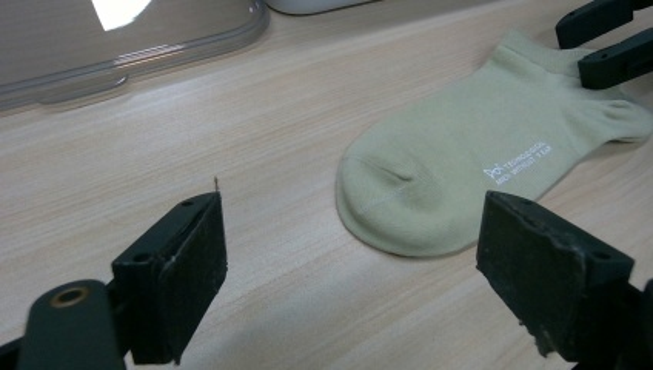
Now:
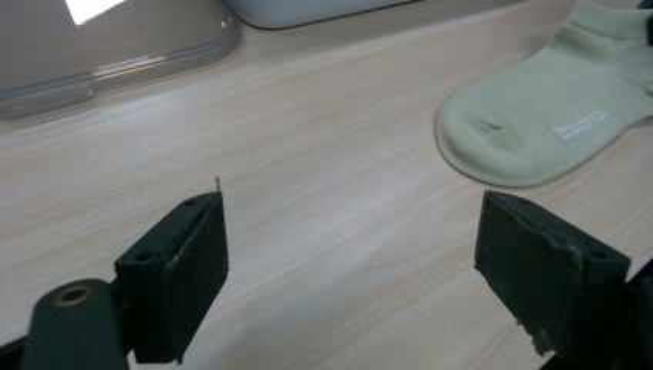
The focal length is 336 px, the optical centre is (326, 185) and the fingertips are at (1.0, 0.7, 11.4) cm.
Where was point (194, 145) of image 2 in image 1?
[224, 130]
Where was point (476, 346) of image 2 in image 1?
[490, 351]
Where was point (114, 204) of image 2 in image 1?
[147, 187]
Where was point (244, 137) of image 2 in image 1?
[272, 123]
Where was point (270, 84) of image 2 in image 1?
[297, 70]
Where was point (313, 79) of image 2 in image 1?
[340, 65]
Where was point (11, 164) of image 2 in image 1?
[50, 147]
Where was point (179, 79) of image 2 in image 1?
[208, 65]
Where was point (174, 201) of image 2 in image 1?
[204, 186]
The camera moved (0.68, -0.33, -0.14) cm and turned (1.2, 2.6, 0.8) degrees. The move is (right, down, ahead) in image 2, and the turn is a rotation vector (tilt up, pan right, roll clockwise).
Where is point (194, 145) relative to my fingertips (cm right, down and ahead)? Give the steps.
Match in image 1: (224, 130)
Lens distortion: small
Without the rotation = (224, 130) rotated by (-1.2, -2.6, -0.8) degrees = (207, 138)
Disparity in x = 207 − 194 = 13 px
Pixels from centre = 207 − 326 = -119 px
Depth = (focal length × move right − pixels from centre × move ahead) / disparity = (336 × 0.68 − (-119) × (-0.14)) / 13 = (228.48 − 16.66) / 13 = 211.82 / 13 = 16.3 cm
Right of the camera = (x − centre x) × depth / focal length = (194 − 326) × 16.3 / 336 = -6.4 cm
Down from the camera = (y − centre y) × depth / focal length = (145 − 185) × 16.3 / 336 = -1.9 cm
Offset = (right, down, depth) − fingertips = (-6.4, -1.9, 16.3) − (1.0, 0.7, 11.4) = (-7.4, -2.6, 4.9) cm
Between the fingers? no
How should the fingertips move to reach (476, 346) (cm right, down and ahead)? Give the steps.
Match in image 1: (490, 351)
Lens distortion: small
Without the rotation = (490, 351) rotated by (-1.2, -2.6, -0.8) degrees = (475, 354)
Disparity in y = 354 − 346 = 8 px, too small to triangulate
Depth by eye ≈ 13.1 cm
Right of the camera = (x − centre x) × depth / focal length = (476 − 326) × 13.1 / 336 = 5.8 cm
Down from the camera = (y − centre y) × depth / focal length = (346 − 185) × 13.1 / 336 = 6.3 cm
Offset = (right, down, depth) − fingertips = (5.8, 6.3, 13.1) − (1.0, 0.7, 11.4) = (4.8, 5.6, 1.7) cm
Between the fingers? no
